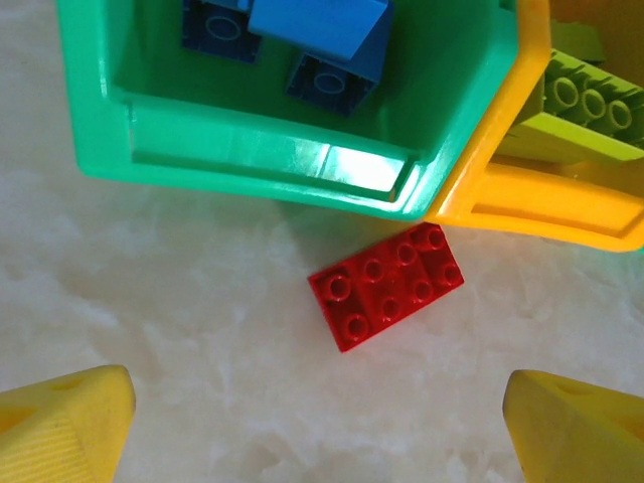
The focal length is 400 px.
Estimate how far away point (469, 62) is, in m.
0.124
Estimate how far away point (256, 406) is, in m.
0.153
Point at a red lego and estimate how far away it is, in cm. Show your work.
Pixel: (374, 289)
Endpoints: (370, 248), (404, 317)
Size in pixels = sqrt((404 - 370)^2 + (317 - 248)^2) = 77 px
Physical size ≈ 3.1 cm
Distance from the camera = focal length * physical size / size in pixels = 400 * 3.1 / 77 = 16.1 cm
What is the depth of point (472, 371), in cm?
18.7
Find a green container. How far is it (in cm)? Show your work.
Pixel: (166, 115)
Endpoints: (70, 109), (485, 109)
Size in pixels = 485 - 70 = 415 px
Physical size ≈ 12.1 cm
Distance from the camera = focal length * physical size / size in pixels = 400 * 12.1 / 415 = 11.7 cm
